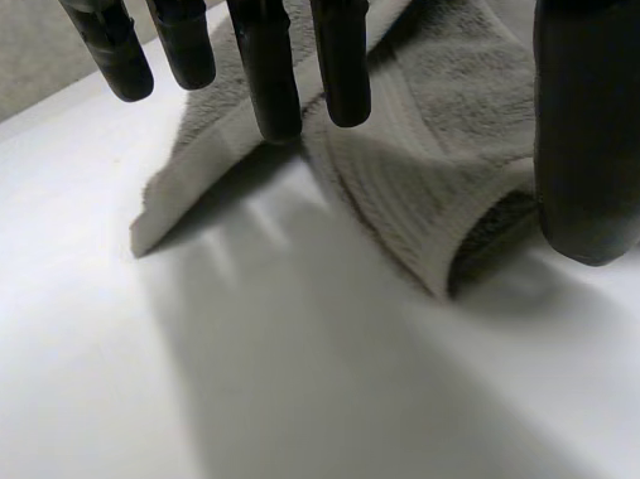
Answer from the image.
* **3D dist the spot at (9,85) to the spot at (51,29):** 0.08 m
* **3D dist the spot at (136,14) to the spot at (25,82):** 0.16 m
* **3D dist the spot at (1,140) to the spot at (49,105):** 0.07 m
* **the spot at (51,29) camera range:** 0.59 m
